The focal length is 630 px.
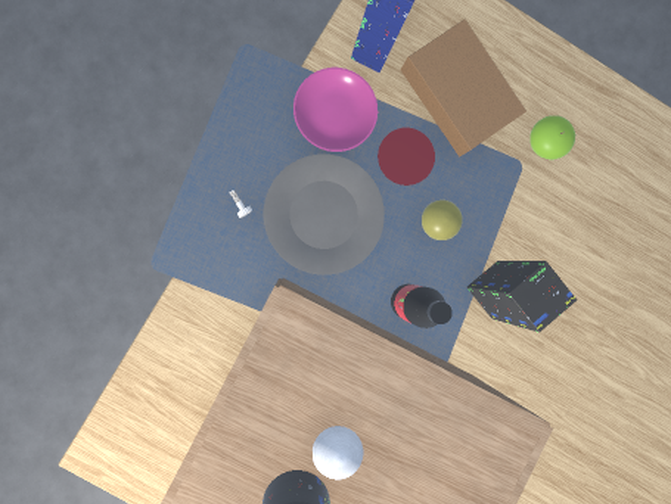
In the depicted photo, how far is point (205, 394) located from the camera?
3.405ft

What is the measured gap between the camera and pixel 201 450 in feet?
2.366

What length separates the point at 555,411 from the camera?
42.52 inches

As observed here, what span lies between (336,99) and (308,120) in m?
0.059

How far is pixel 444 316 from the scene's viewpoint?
83.2 centimetres

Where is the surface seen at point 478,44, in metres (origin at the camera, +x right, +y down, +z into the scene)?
(0.228, -0.331, 1.005)

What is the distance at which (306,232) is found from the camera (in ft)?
3.435

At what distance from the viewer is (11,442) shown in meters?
1.759

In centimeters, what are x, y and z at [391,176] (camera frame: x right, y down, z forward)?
(9.4, -12.7, 105.9)

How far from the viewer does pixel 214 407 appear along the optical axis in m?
0.722

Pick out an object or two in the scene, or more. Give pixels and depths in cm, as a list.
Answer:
- plate [323, 214]: 105.0 cm
- bowl [335, 109]: 105.3 cm

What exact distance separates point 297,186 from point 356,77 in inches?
7.99

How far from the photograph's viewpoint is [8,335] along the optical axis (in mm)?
1762

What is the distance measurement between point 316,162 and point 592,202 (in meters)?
0.484

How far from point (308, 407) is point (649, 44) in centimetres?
173.9
